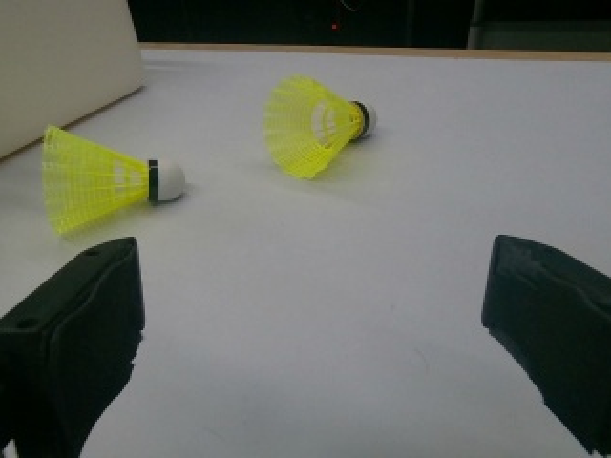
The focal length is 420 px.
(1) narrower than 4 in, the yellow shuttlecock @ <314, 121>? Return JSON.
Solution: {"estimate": true}
